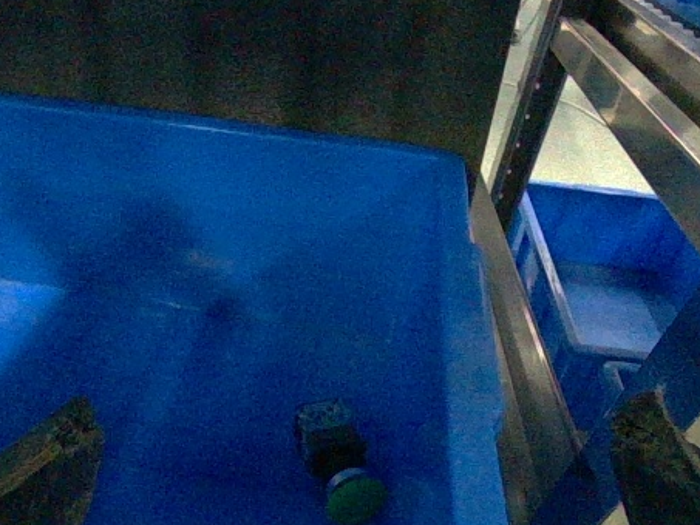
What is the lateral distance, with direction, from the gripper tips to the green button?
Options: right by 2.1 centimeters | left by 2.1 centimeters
right by 2.1 centimeters
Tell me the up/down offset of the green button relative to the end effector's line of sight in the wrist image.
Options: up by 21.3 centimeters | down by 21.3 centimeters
down by 21.3 centimeters
